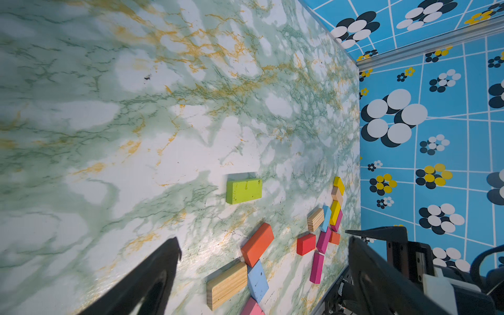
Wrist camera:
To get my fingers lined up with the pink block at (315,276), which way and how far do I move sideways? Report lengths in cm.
13.5 centimetres to the right or so.
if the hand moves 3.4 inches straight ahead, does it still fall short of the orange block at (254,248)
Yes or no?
Yes
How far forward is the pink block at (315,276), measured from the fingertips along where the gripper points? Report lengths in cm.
18.8 centimetres ahead.
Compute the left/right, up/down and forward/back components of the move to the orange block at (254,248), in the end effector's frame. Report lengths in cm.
Shift 0.8 centimetres to the left, 17.4 centimetres down and 12.1 centimetres forward.
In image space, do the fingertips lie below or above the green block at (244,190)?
The fingertips appear below the green block at (244,190) in the image.
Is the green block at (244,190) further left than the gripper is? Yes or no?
Yes
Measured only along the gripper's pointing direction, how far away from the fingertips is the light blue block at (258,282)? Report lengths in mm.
101 millimetres or so.
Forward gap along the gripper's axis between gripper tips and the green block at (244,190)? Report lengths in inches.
About 5.8 inches, forward only.
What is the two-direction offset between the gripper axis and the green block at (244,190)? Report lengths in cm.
In the end effector's frame, pointing the fingers straight at the green block at (244,190) calls for a shift of 2.3 centimetres to the left and 8.6 centimetres down.
